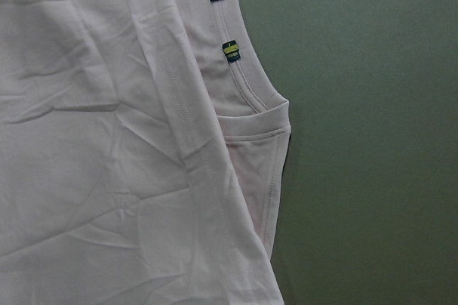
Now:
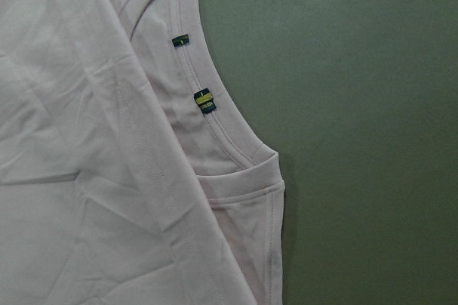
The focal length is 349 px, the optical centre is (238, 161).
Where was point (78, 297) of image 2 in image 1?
[108, 208]
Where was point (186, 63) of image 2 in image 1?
[219, 16]
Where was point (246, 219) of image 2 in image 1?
[254, 156]
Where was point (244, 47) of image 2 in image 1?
[271, 6]
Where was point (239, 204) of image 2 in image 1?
[250, 143]
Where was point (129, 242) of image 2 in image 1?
[154, 166]
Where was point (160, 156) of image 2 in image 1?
[188, 96]
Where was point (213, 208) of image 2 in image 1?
[227, 144]
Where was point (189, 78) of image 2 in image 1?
[220, 30]
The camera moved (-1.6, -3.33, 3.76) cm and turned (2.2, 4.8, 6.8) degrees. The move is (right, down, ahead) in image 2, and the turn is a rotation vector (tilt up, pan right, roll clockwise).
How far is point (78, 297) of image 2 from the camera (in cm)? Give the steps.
Same point in image 1: (108, 208)
Lens distortion: small
With the camera's turn undone = (108, 208) rotated by (-2.2, -4.8, -6.8) degrees = (80, 241)
Disparity in y = 241 - 297 = -56 px
Pixels from centre = 241 - 161 = 80 px
Depth = (focal length · move down - pixels from centre · move ahead) / disparity = (349 · (-3.33) - 80 · 3.76) / (-56) = (-1162.17 - 300.8) / (-56) = -1462.97 / (-56) = 26.1 cm
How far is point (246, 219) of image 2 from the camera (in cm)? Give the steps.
Same point in image 1: (254, 156)
Lens distortion: small
With the camera's turn undone = (254, 156) rotated by (-2.2, -4.8, -6.8) degrees = (225, 169)
Disparity in y = 169 - 219 = -50 px
Pixels from centre = 169 - 161 = 8 px
Depth = (focal length · move down - pixels from centre · move ahead) / disparity = (349 · (-3.33) - 8 · 3.76) / (-50) = (-1162.17 - 30.08) / (-50) = -1192.25 / (-50) = 23.8 cm
